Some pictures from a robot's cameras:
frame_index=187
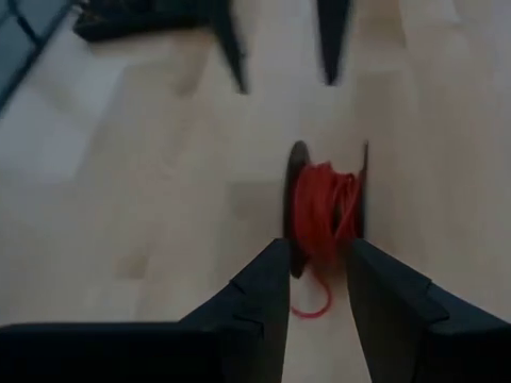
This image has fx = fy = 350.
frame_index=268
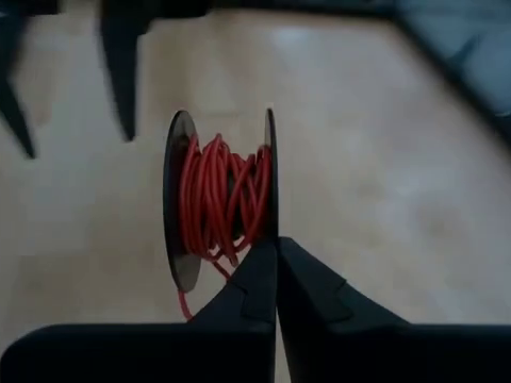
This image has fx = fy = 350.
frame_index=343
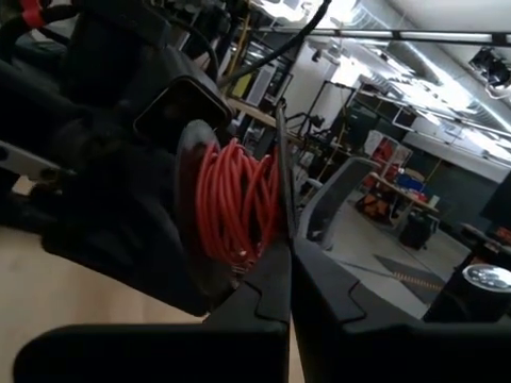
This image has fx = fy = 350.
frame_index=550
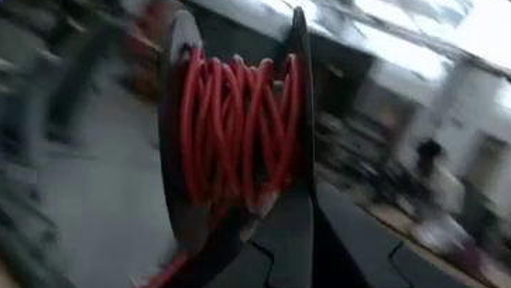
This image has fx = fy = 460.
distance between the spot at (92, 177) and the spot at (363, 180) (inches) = 75.0
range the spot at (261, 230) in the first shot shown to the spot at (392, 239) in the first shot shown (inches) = 3.0
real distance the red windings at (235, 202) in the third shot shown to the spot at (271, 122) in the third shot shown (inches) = 110.6
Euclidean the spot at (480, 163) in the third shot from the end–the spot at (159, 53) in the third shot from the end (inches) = 14.8
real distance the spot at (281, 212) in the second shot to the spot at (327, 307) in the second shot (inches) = 8.7
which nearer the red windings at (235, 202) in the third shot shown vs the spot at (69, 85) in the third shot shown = red windings at (235, 202) in the third shot shown
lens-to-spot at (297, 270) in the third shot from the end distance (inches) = 3.2
